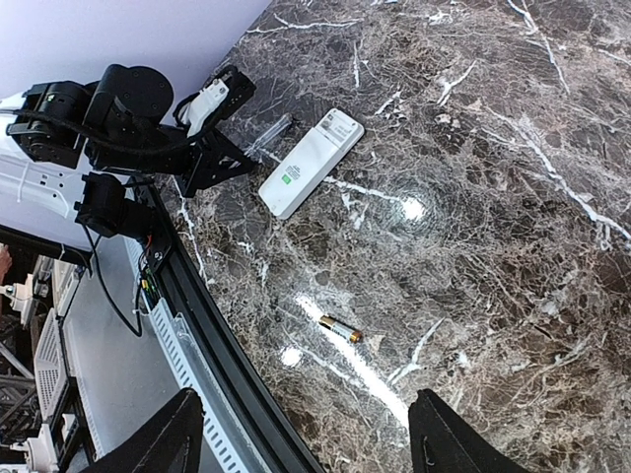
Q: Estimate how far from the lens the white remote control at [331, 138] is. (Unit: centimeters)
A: The white remote control at [331, 138] lies at roughly 35.8 centimeters from the camera.
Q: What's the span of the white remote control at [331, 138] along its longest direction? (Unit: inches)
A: In the real world, the longest dimension of the white remote control at [331, 138] is about 5.3 inches.
